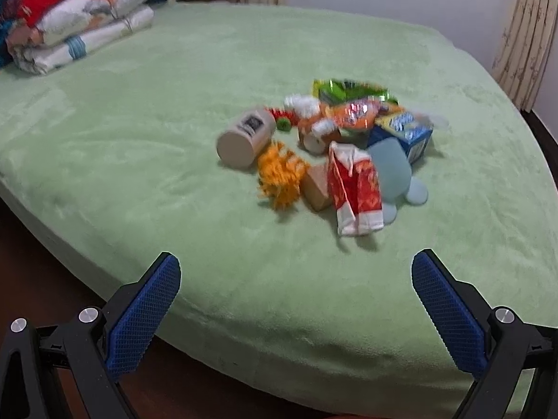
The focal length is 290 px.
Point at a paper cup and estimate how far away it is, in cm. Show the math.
Position in the image: (245, 141)
Edges: (228, 125), (262, 150)
Size in the image = √((262 − 228)² + (150 − 125)²) = 42 px
Actual size ≈ 4.6 cm
Depth = focal length × actual size / size in the image = 290 × 4.6 / 42 = 31.8 cm
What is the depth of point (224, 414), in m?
0.47
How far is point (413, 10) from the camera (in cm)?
192.7
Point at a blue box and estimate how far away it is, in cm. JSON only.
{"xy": [406, 133], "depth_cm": 31.3}
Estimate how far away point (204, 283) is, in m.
0.23
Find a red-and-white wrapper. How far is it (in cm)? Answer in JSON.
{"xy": [355, 190], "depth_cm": 24.5}
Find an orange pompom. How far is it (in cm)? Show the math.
Position in the image: (280, 176)
Edges: (264, 197), (296, 155)
Size in the image = √((296 − 264)² + (197 − 155)²) = 53 px
Actual size ≈ 5.3 cm
Depth = focal length × actual size / size in the image = 290 × 5.3 / 53 = 29.0 cm
